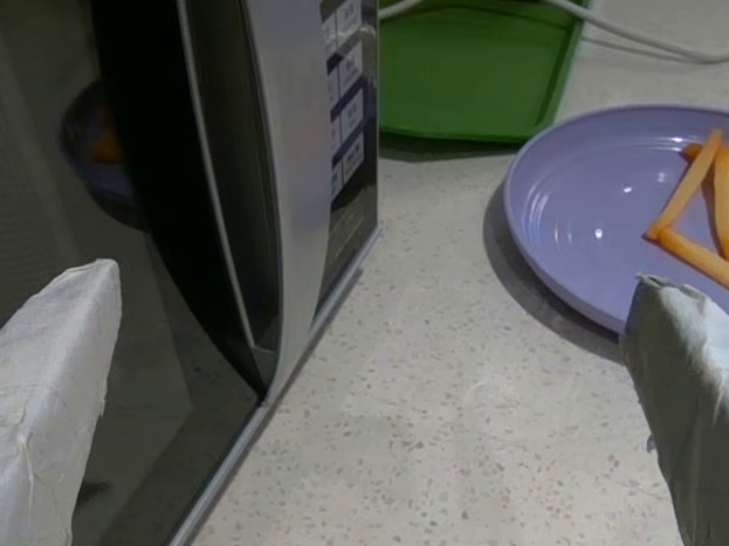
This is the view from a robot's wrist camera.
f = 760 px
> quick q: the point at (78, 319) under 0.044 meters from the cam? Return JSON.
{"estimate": false}
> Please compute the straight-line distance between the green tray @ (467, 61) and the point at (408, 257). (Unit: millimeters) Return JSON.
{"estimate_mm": 208}
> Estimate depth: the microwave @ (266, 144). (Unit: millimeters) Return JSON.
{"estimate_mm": 199}
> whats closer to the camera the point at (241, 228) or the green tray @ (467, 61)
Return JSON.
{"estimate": "point at (241, 228)"}
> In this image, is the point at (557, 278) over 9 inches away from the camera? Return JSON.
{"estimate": true}
